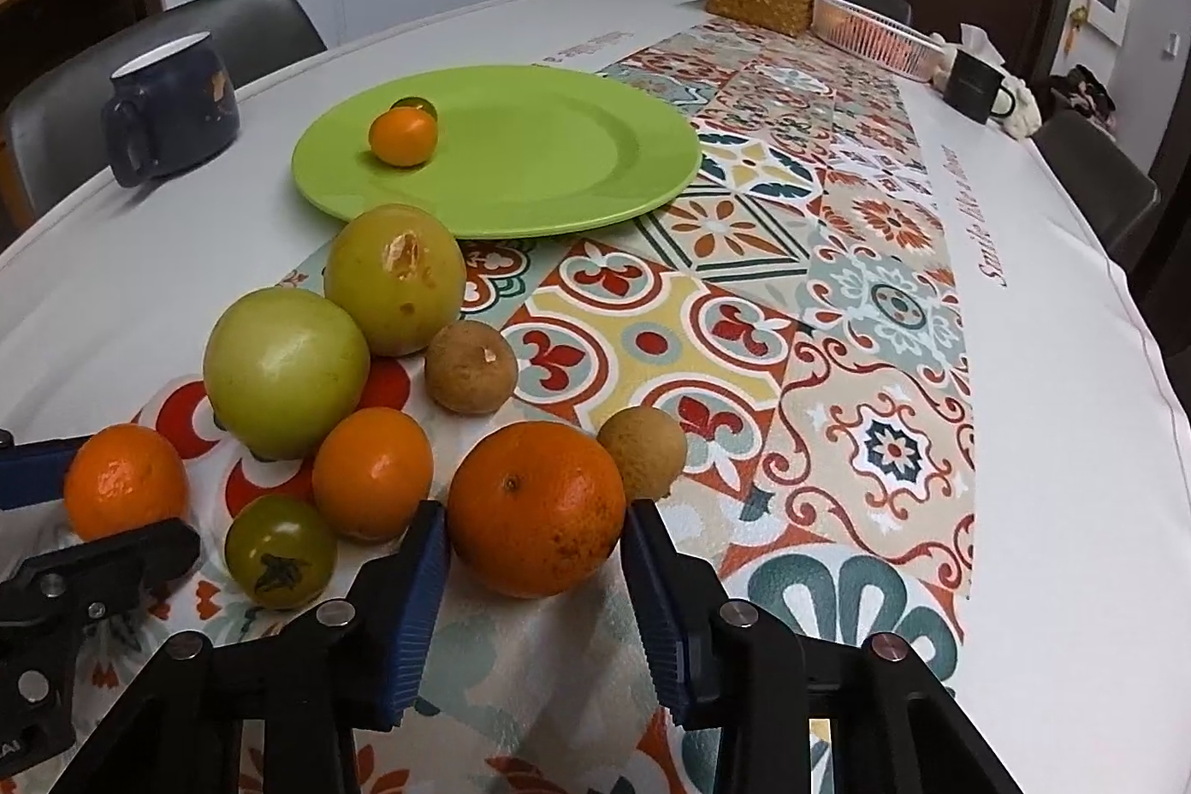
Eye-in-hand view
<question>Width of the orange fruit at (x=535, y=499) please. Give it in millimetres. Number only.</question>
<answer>38</answer>
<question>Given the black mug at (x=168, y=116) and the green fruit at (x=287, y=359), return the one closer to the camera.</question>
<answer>green fruit</answer>
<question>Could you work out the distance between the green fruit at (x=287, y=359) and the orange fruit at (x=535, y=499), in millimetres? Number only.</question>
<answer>73</answer>
